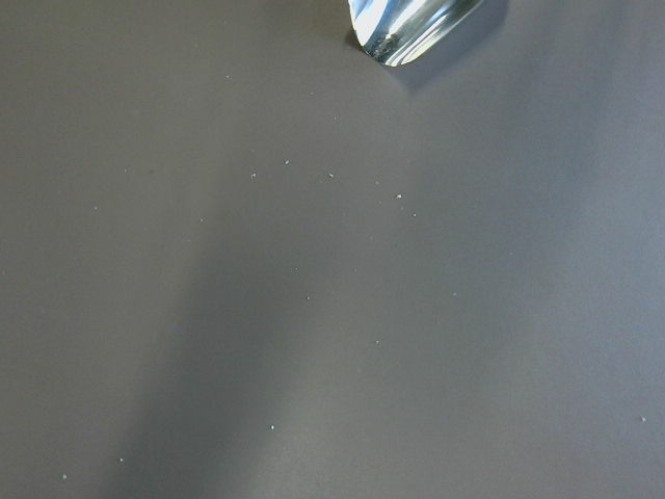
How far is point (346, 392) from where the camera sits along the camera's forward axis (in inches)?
13.49

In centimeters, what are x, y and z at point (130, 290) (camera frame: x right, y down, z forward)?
(-15.2, 3.2, 35.9)

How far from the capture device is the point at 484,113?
13.94 inches

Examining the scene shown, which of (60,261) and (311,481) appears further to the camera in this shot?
(60,261)

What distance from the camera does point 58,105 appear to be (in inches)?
14.82

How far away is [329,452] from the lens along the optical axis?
0.34 metres

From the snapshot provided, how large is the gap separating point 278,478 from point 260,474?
0.01 meters

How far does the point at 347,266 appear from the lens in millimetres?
351

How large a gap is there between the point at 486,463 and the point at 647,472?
108 mm

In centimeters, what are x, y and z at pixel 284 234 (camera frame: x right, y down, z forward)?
(-3.7, -1.0, 35.6)

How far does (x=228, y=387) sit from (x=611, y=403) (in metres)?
0.27

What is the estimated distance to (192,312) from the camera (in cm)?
35.5

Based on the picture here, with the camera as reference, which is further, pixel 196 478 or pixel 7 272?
pixel 7 272

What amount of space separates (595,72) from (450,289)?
192 mm

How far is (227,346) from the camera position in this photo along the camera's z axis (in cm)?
35.1

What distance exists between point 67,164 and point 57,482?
0.779ft

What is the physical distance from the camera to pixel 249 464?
1.124 feet

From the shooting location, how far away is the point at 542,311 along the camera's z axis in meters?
0.34

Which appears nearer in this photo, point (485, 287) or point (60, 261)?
point (485, 287)

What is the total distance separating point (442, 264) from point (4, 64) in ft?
1.24

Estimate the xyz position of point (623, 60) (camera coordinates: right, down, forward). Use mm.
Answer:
(213, -137, 351)
